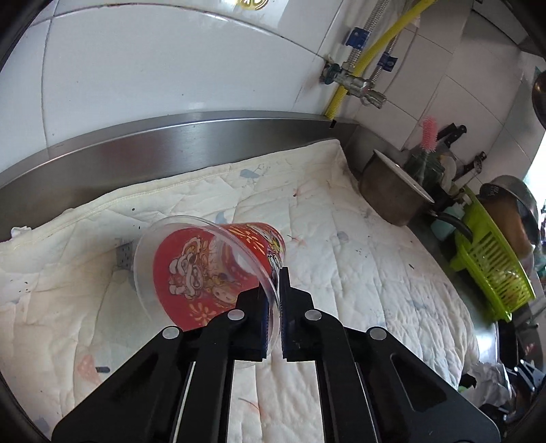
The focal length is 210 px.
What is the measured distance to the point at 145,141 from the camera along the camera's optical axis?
0.142 m

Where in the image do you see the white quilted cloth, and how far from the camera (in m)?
(358, 273), 0.270 m

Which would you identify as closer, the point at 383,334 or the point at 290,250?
the point at 383,334

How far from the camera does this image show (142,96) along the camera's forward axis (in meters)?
0.130

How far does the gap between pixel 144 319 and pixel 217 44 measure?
257 mm

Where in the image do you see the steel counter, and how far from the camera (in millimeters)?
(102, 170), 123 millimeters

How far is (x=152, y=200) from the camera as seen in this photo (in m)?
0.173

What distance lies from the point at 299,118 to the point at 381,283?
0.279 metres

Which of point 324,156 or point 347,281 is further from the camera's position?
point 324,156

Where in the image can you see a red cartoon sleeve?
(208,273)

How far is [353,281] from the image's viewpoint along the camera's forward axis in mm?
254

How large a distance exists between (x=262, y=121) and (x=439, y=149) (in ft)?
2.290

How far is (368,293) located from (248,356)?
23.2cm

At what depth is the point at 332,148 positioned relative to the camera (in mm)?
441

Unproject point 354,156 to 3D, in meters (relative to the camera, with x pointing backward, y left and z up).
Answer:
(-0.558, -0.228, 0.184)

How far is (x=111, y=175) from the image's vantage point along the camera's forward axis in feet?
0.432

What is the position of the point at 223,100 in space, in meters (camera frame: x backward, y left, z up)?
(-0.201, 0.057, 0.134)

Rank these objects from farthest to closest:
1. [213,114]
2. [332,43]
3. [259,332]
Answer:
1. [332,43]
2. [213,114]
3. [259,332]

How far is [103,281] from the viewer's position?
0.140 m

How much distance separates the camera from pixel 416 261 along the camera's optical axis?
343mm
